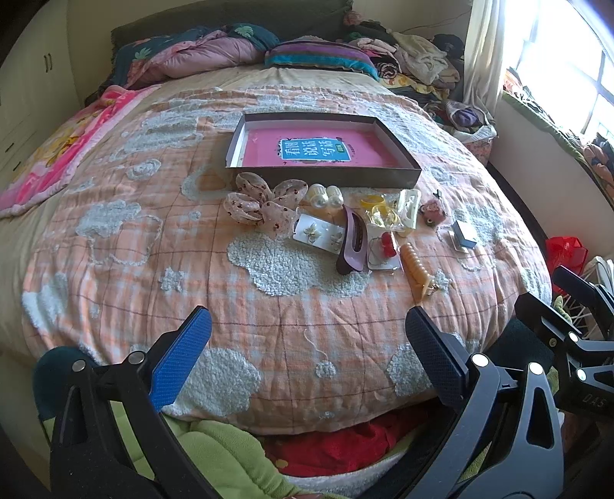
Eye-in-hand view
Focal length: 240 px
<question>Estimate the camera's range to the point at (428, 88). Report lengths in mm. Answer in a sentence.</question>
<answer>The point at (428, 88) lies at roughly 1334 millimeters from the camera.</answer>
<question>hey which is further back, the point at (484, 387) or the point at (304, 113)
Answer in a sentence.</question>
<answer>Between the point at (484, 387) and the point at (304, 113), the object deeper in the scene is the point at (304, 113).</answer>
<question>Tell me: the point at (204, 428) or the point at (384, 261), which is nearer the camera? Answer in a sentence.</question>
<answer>Measured from the camera, the closer of the point at (204, 428) and the point at (384, 261) is the point at (204, 428).</answer>
